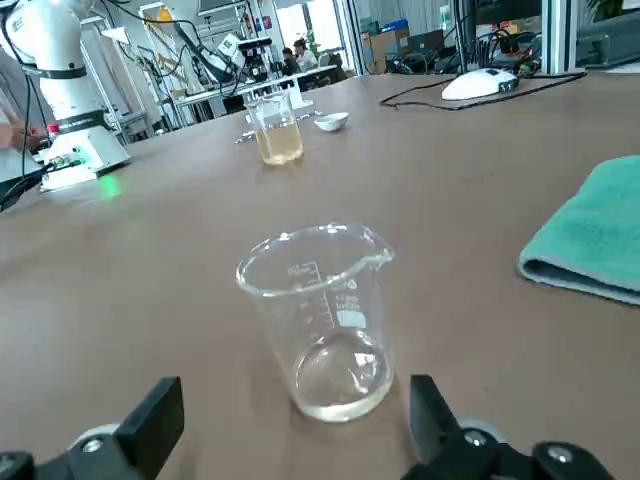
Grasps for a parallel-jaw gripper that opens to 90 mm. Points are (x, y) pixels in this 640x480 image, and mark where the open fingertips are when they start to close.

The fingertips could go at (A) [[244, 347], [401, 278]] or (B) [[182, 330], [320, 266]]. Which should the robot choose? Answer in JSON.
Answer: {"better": "A", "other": "slips"}

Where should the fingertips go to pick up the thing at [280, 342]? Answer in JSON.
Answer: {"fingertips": [[233, 334], [413, 280]]}

